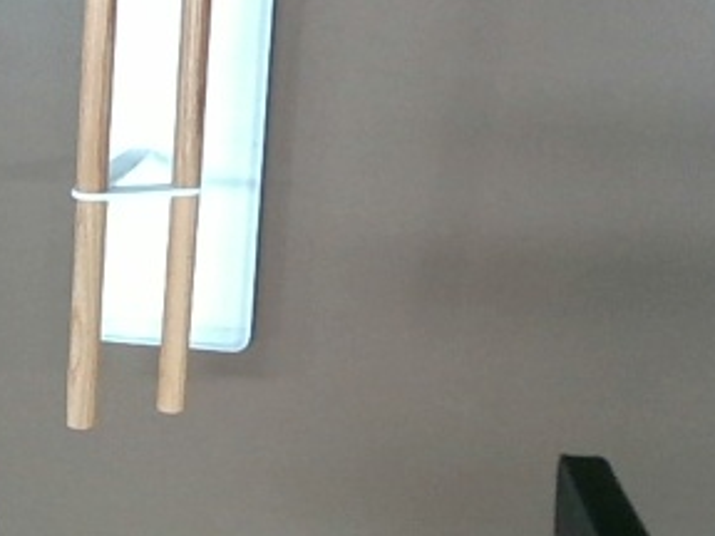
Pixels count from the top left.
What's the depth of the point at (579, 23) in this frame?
About 0.567 m from the camera.

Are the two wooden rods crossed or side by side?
Side by side

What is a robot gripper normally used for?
Grasping and holding objects

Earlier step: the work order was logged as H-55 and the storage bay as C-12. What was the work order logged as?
The work order was logged as H-55.

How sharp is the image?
The image is somewhat soft and low in detail.

